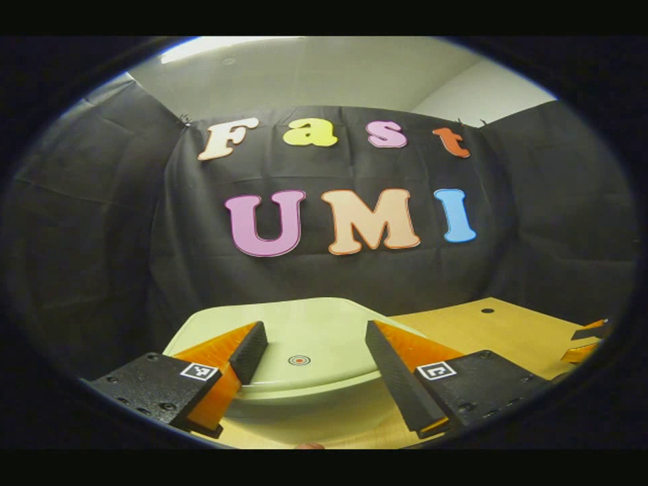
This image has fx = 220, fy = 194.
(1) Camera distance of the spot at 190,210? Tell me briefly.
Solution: Estimated at 814 millimetres.
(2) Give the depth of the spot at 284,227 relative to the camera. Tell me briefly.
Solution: Approximately 820 millimetres.
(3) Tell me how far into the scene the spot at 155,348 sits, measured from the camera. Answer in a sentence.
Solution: It's 708 millimetres away.
